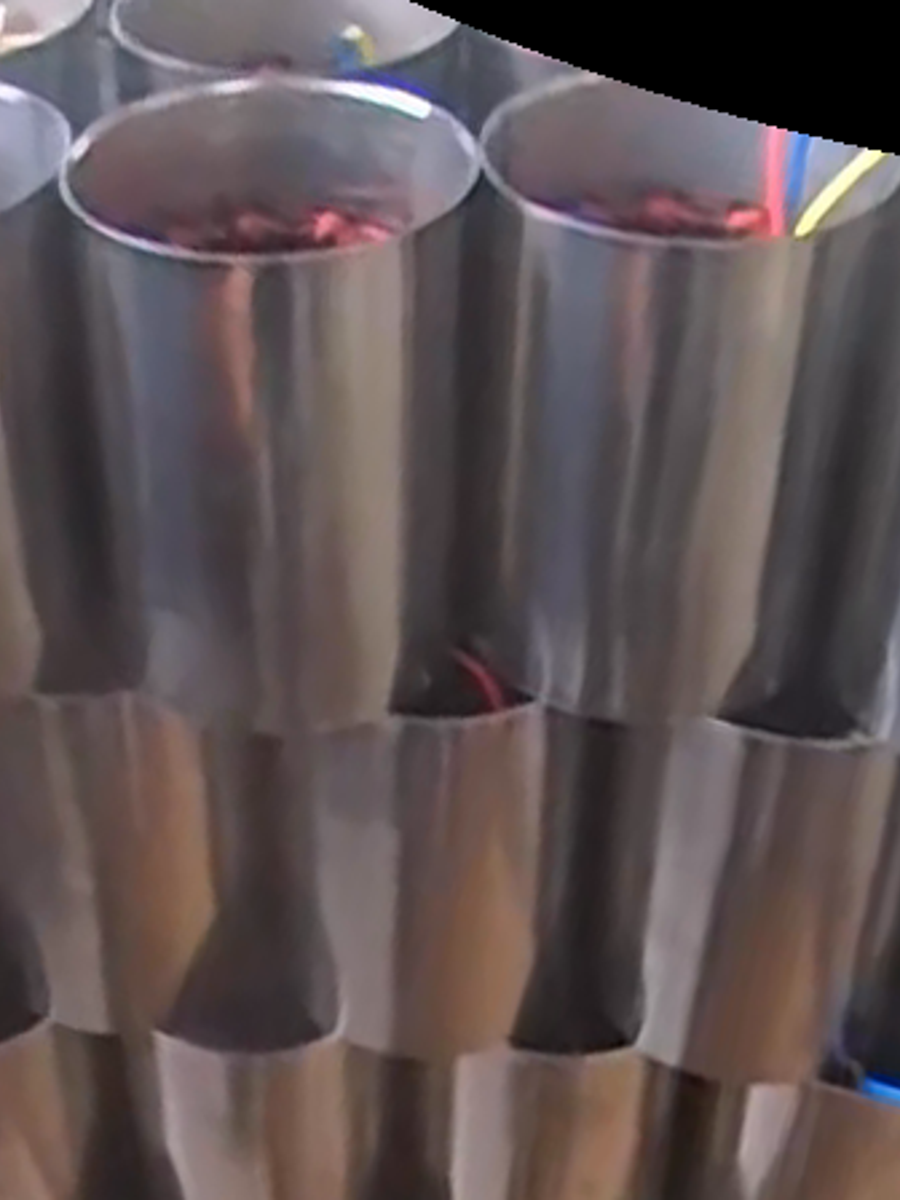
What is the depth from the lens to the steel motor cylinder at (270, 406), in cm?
47.1
